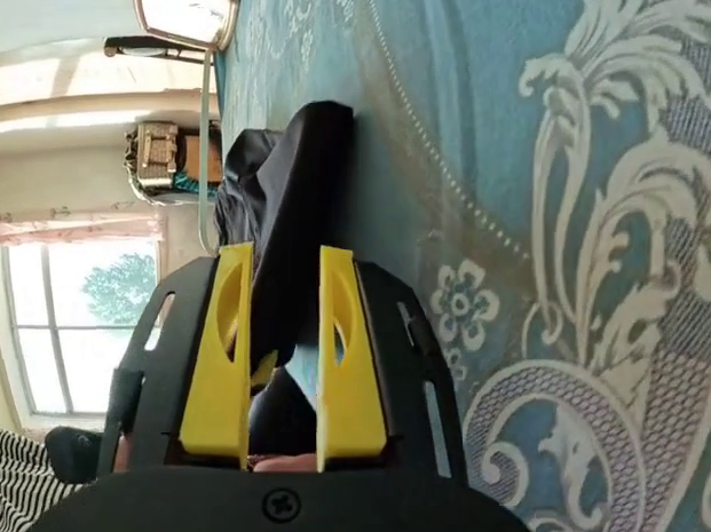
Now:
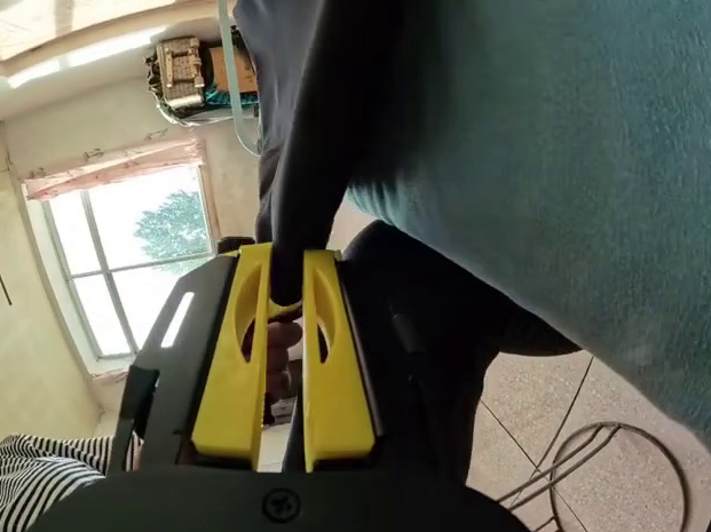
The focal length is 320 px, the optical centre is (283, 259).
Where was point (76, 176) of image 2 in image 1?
[40, 229]
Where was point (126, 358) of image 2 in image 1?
[60, 418]
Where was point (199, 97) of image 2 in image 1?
[169, 180]
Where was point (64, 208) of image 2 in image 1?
[22, 257]
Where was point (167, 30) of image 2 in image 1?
[151, 113]
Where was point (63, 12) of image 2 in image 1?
[63, 78]
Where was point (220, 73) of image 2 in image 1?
[192, 162]
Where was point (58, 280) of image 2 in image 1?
[5, 329]
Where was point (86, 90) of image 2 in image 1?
[65, 149]
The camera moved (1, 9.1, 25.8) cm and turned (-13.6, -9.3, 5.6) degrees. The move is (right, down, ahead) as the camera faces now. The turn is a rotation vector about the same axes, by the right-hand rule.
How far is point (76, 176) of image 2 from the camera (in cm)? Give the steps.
In image 1: (40, 229)
Lens distortion: too large to triangulate
Estimated depth ≈ 353.6 cm
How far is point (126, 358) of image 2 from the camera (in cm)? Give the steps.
In image 1: (60, 418)
Lens distortion: too large to triangulate
Estimated depth ≈ 491.8 cm
